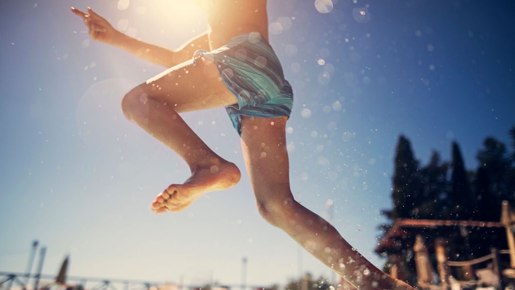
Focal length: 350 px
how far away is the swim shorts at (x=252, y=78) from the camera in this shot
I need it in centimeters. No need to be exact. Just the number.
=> 74
